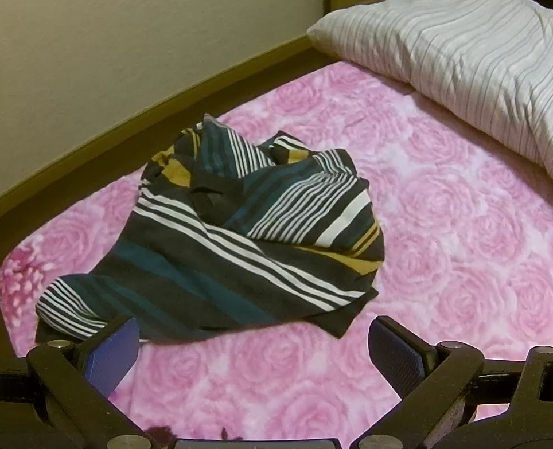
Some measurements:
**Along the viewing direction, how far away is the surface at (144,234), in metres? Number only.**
0.584

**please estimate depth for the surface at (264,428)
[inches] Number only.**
18.0

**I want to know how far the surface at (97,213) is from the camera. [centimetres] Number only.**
64.1

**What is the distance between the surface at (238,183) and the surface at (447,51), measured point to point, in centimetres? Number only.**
48.8

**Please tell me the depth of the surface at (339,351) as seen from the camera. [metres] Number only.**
0.515

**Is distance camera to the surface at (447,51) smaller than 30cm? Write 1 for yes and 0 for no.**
0

